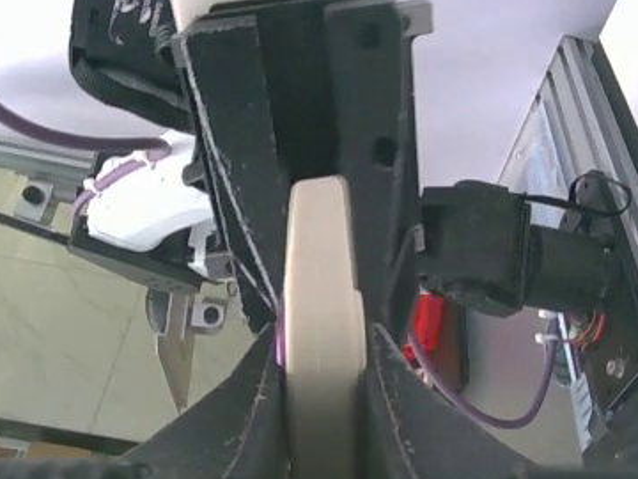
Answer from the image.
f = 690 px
[request] What depth would a depth sensor at the camera report for point (18, 428)? Round it.
[reply] Around 274 cm
[request] Which sits in front relative to the camera, point (2, 288) or point (245, 107)?
[reply] Point (245, 107)
[request] How far does point (13, 293) lie from the point of view of this shot? Round it.
[reply] Around 313 cm
[request] From the camera, how far is point (463, 128)? Round it.
[reply] Around 82 cm
[request] Guess how far point (142, 336) is from the lens. Round it.
[reply] Around 303 cm
